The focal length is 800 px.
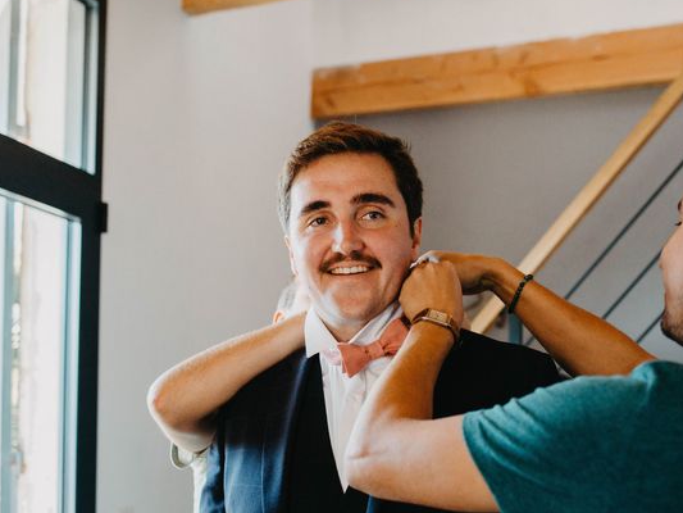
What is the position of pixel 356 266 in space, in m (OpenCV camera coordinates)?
(0.03, 0.02, 1.44)

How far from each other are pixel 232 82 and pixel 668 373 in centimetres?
359

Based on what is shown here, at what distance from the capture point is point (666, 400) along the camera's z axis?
889mm

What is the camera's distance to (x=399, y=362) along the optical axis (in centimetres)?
122

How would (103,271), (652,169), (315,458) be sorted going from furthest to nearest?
1. (652,169)
2. (103,271)
3. (315,458)

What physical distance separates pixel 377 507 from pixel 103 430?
6.94 feet

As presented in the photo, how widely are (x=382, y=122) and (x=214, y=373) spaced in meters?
3.89

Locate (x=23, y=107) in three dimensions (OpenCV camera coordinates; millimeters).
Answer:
(-1124, -528, 2851)

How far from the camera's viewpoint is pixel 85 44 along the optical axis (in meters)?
3.08

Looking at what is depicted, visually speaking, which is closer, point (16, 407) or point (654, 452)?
point (654, 452)

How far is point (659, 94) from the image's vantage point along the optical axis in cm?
451

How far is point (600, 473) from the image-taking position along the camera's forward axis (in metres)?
0.91

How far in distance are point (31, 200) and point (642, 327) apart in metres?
3.24

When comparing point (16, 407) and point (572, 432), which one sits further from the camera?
point (16, 407)

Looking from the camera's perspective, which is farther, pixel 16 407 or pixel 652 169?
pixel 652 169

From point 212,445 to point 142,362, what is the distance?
1896 mm

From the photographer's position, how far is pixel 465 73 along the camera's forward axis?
4760mm

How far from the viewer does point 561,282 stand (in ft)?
15.4

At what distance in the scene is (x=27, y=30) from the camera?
115 inches

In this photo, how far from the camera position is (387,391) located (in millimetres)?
1135

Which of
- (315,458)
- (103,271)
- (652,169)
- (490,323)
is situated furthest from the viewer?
(652,169)

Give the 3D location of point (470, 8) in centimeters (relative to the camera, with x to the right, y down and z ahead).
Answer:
(78, -150, 489)

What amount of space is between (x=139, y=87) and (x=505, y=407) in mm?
2726
